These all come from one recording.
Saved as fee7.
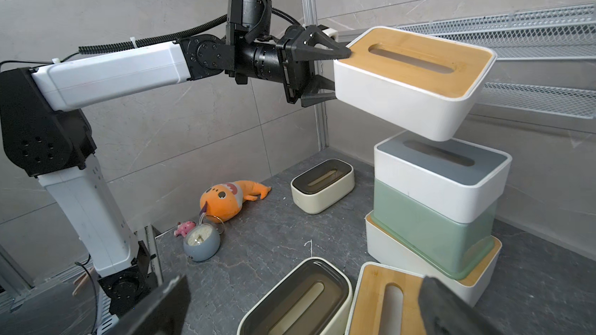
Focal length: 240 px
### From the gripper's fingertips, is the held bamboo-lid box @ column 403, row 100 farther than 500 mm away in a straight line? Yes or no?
no

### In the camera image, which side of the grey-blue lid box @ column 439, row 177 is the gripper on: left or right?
left

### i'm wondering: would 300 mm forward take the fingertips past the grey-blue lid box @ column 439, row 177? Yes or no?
yes

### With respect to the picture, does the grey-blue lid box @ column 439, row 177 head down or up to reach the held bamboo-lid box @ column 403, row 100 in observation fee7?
up

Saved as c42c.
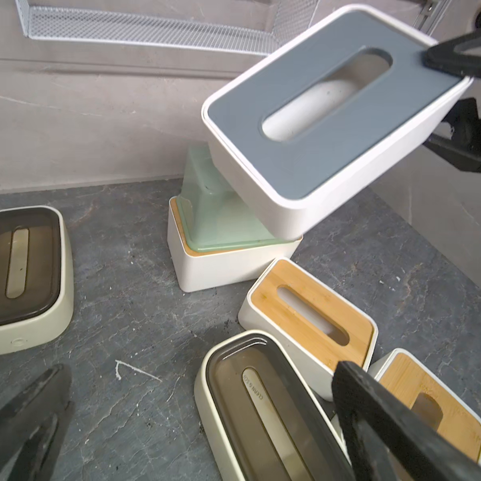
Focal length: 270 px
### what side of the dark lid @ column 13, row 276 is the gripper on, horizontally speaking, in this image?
right

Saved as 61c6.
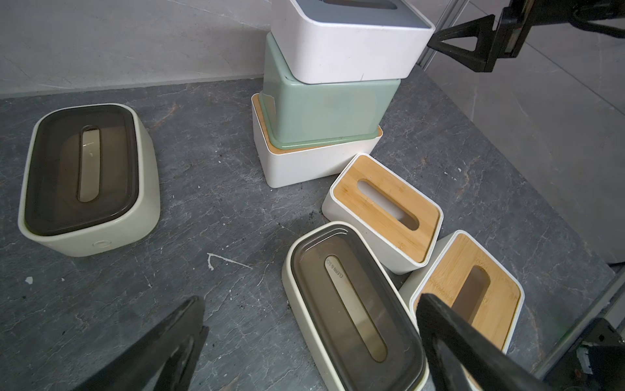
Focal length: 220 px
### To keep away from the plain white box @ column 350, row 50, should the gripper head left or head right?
left

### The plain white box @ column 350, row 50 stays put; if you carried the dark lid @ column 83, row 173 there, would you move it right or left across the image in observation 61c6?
right

